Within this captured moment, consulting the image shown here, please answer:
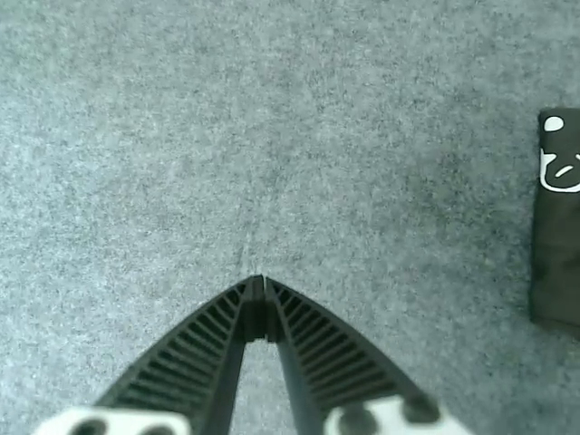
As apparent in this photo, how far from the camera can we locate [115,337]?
1.027 feet

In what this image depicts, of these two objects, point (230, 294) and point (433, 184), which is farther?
point (433, 184)

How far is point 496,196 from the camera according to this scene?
28.8cm

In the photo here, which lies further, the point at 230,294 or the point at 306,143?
the point at 306,143

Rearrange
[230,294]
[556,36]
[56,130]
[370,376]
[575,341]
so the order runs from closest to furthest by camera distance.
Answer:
1. [370,376]
2. [230,294]
3. [575,341]
4. [556,36]
5. [56,130]

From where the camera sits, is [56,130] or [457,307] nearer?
[457,307]

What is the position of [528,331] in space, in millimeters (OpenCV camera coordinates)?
(160, 75, 274)

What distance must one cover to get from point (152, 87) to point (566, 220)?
32.6cm

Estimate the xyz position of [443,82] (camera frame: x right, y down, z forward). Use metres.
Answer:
(0.115, -0.100, 0.304)

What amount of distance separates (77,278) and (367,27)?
30.0 cm

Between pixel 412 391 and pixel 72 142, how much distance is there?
1.131 ft

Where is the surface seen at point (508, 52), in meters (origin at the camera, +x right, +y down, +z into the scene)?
(0.162, -0.122, 0.301)

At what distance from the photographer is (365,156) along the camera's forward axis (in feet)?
1.000

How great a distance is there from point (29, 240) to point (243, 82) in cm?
21.6

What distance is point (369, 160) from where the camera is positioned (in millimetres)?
304

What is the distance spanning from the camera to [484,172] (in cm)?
29.1

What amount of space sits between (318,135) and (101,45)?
204mm

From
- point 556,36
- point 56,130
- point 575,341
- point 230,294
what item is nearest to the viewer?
point 230,294

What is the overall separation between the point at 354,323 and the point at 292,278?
0.054 meters

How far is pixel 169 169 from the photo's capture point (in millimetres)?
325

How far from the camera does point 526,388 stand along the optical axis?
0.268 metres

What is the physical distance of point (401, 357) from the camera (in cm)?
28.2

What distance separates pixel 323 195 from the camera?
305mm
